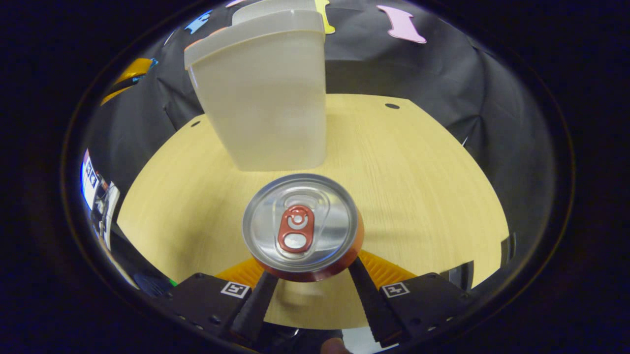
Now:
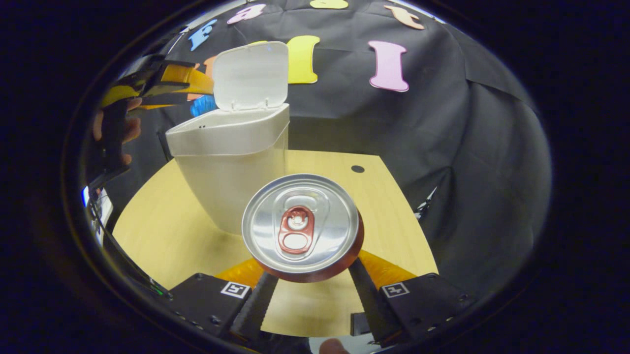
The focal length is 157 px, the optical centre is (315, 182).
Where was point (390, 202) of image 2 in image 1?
[437, 135]
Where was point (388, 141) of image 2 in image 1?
[416, 85]
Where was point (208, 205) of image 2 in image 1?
[227, 127]
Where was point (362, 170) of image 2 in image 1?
[398, 109]
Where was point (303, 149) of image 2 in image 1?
[330, 91]
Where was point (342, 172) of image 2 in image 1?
[378, 109]
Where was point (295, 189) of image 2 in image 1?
moved
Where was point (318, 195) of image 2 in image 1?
moved
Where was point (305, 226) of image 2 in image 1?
moved
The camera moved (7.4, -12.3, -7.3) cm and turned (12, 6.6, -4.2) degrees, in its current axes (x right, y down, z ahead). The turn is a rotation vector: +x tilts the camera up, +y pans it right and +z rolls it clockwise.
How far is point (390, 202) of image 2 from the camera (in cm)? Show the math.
Same point in image 1: (437, 135)
Lens distortion: too large to triangulate
Depth ≈ 45.7 cm
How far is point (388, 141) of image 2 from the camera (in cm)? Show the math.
Same point in image 1: (416, 85)
Lens distortion: too large to triangulate
Depth ≈ 64.1 cm
